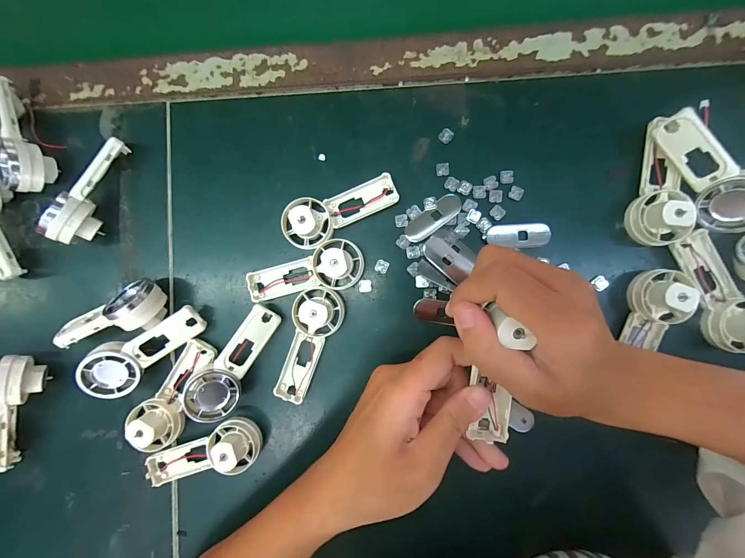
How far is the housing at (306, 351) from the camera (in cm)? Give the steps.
Edge pixels: (327, 287), (285, 400)
Real size ≈ 9.6 cm
Size in the image = √((327 − 285)² + (400 − 287)²) = 121 px
Focal length ≈ 330 px
Distance = focal length × real size ÷ size in the image = 330 × 9.6 ÷ 121 = 26.2 cm
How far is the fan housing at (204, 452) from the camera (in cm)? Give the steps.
Edge pixels: (151, 485), (262, 433)
Real size ≈ 9.6 cm
Size in the image = √((262 − 151)² + (485 − 433)²) = 123 px
Distance = focal length × real size ÷ size in the image = 330 × 9.6 ÷ 123 = 25.8 cm
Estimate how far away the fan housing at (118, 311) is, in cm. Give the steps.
Edge pixels: (59, 348), (159, 286)
Real size ≈ 9.3 cm
Size in the image = √((159 − 59)² + (348 − 286)²) = 118 px
Distance = focal length × real size ÷ size in the image = 330 × 9.3 ÷ 118 = 26.0 cm
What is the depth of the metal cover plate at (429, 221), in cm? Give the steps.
Edge pixels: (407, 239), (459, 198)
Real size ≈ 5.3 cm
Size in the image = √((459 − 407)² + (239 − 198)²) = 66 px
Distance = focal length × real size ÷ size in the image = 330 × 5.3 ÷ 66 = 26.5 cm
